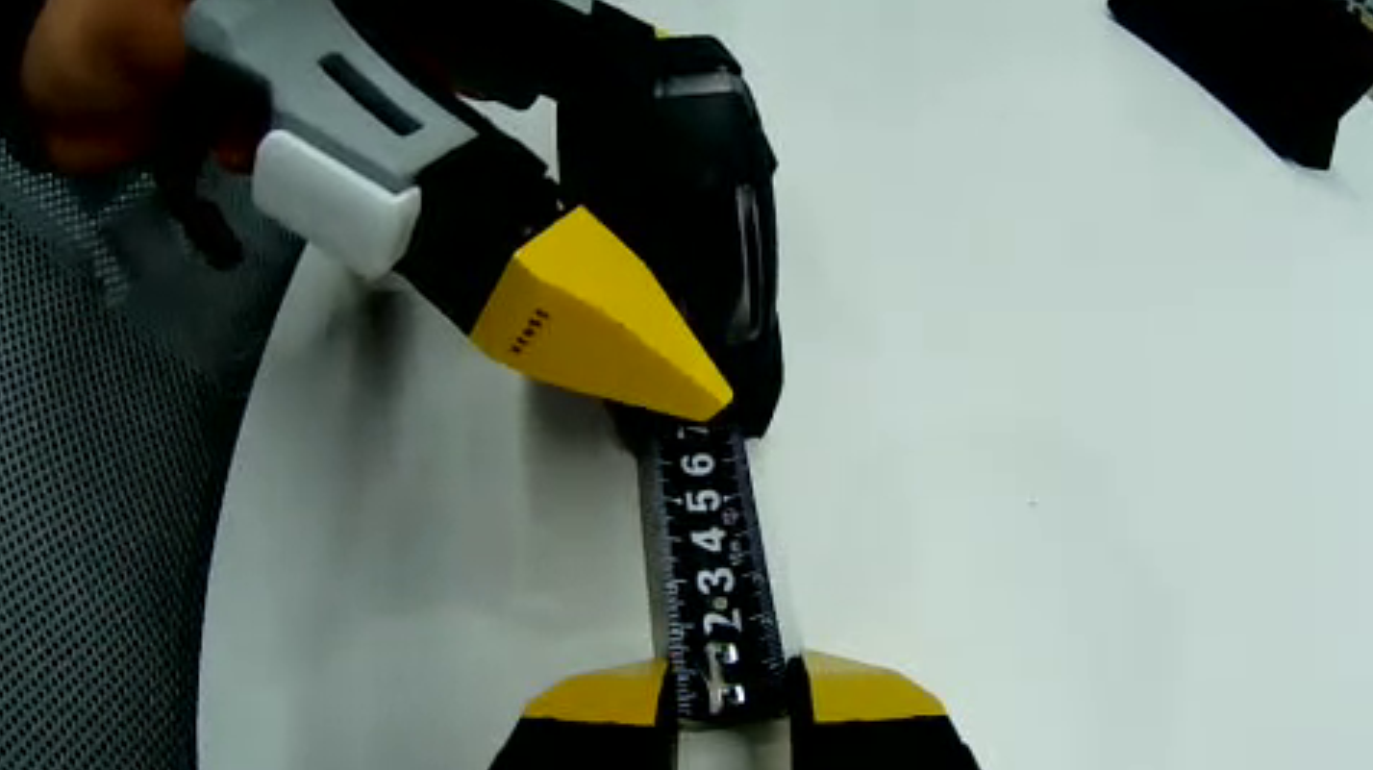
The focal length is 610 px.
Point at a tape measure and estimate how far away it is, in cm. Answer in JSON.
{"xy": [708, 572], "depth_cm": 12.5}
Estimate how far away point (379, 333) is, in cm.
19.1
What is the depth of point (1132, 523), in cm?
13.7
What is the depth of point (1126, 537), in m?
0.135
